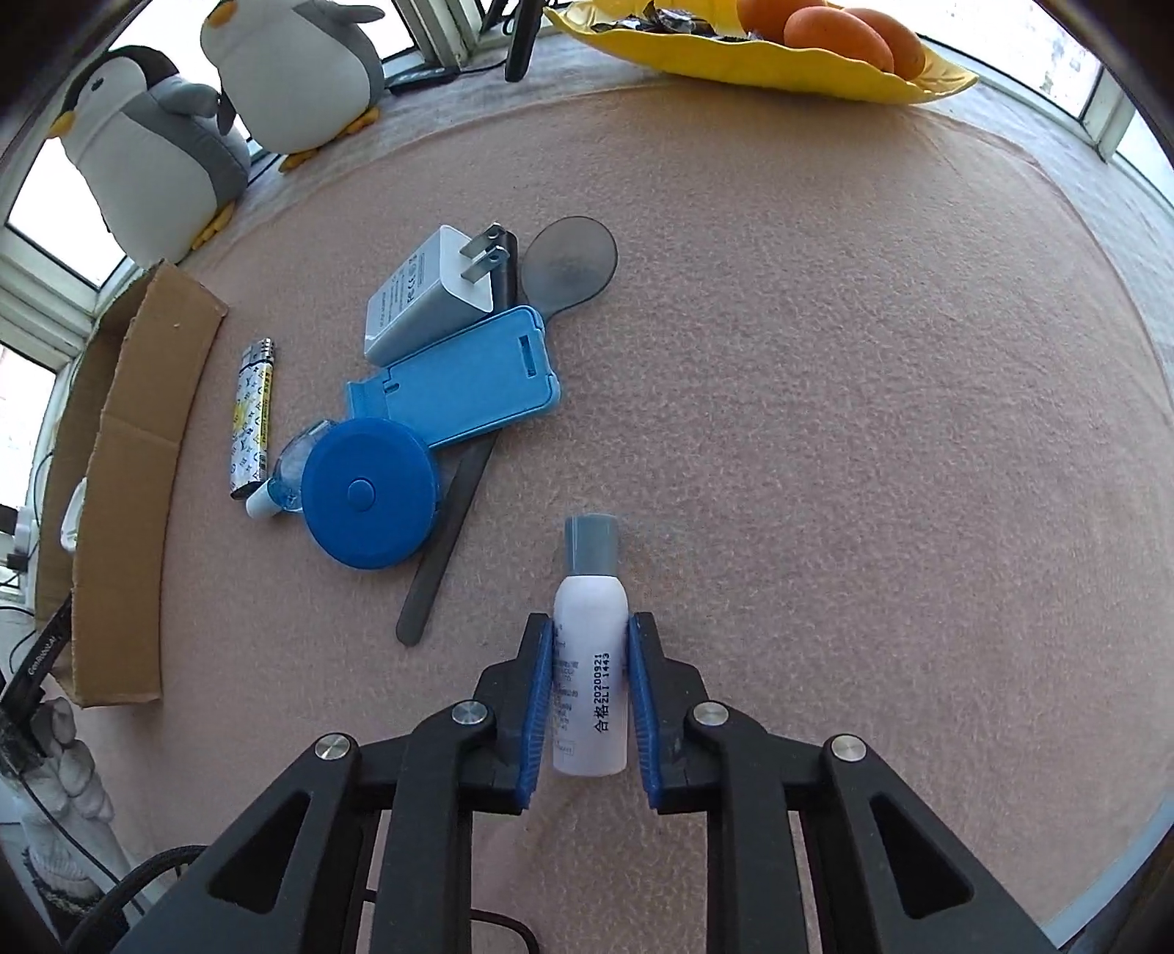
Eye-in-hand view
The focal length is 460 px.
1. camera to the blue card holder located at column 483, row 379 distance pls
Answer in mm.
136 mm
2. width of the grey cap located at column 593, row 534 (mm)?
14 mm
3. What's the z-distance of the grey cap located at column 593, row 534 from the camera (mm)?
123 mm
